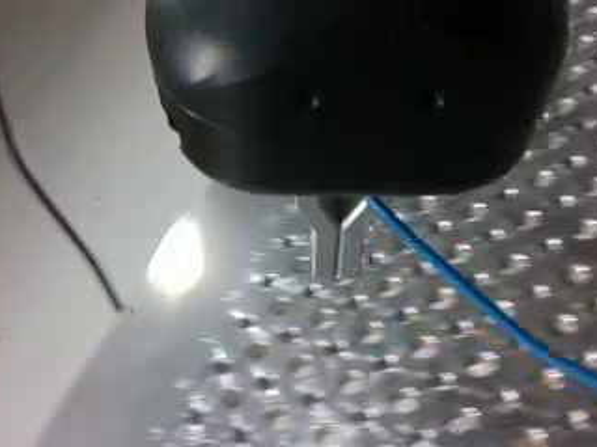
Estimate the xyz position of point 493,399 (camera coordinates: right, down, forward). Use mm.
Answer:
(63, 57, 183)

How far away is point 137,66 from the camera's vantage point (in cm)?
37.8

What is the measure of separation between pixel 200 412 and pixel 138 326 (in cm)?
5.3

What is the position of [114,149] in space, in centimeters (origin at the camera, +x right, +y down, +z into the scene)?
(-10.6, -4.2, 32.9)

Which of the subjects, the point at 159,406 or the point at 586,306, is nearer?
the point at 586,306

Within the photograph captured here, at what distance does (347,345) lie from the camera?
0.689ft

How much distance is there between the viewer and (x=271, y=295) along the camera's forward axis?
23.4 cm

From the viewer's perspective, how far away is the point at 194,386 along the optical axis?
0.719ft

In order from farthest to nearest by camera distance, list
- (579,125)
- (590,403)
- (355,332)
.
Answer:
(579,125), (355,332), (590,403)

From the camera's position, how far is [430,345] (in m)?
0.200

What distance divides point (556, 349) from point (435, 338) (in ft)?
0.128

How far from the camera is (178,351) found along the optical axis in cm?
23.1

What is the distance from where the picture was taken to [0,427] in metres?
0.239

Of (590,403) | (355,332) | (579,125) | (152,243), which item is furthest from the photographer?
(152,243)

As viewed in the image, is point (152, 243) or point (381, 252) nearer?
point (381, 252)

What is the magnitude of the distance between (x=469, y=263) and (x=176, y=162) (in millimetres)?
164

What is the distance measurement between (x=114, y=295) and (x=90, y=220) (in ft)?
0.183

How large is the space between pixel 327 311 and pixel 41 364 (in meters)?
0.133

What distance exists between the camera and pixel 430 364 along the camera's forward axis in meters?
0.196

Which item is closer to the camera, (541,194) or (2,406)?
(541,194)

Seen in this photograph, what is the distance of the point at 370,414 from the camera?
192mm

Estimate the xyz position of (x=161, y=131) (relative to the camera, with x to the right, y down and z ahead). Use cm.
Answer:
(-7.8, -5.3, 32.5)

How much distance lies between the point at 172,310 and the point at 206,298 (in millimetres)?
16
